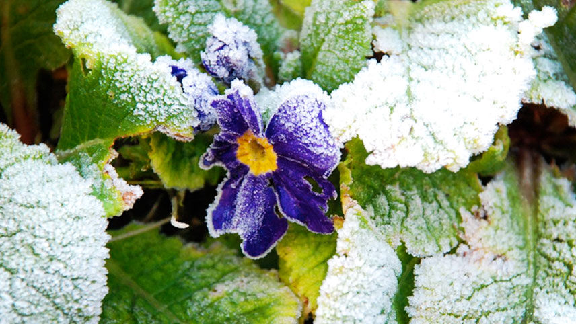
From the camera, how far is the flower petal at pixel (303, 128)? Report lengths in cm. around 16.3 cm
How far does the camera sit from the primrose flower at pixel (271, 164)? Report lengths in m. around 0.173 m
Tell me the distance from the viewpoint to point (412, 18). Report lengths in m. around 0.184 m
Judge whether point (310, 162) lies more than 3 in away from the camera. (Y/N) Y
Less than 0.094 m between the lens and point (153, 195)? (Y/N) N
